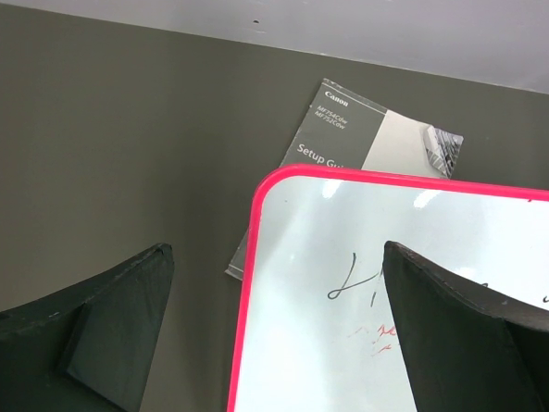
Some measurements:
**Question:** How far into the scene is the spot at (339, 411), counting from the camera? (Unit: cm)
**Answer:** Approximately 28.4cm.

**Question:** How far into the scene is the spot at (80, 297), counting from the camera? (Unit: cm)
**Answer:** Approximately 8.9cm.

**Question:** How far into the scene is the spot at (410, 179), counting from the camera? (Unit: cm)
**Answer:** Approximately 20.4cm.

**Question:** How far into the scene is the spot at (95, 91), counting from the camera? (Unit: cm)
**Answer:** Approximately 39.5cm.

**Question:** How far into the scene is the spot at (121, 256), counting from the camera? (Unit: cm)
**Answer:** Approximately 36.3cm.

